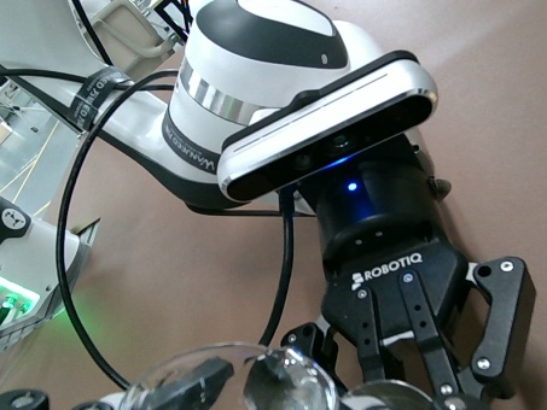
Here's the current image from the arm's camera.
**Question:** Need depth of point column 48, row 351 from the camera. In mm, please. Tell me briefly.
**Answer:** Relative to the camera, point column 48, row 351 sits at a depth of 652 millimetres.

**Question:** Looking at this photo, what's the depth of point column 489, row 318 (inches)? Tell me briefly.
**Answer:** The z-distance from the camera to point column 489, row 318 is 7.4 inches.

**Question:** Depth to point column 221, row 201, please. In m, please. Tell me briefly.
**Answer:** The z-distance from the camera to point column 221, row 201 is 0.321 metres.

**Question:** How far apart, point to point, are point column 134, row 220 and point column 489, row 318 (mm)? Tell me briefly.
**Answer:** A string stretched from point column 134, row 220 to point column 489, row 318 would measure 638 millimetres.

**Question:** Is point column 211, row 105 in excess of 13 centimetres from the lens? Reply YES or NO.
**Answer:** YES

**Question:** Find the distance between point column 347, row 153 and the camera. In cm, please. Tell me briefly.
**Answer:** Point column 347, row 153 is at a depth of 22.3 centimetres.

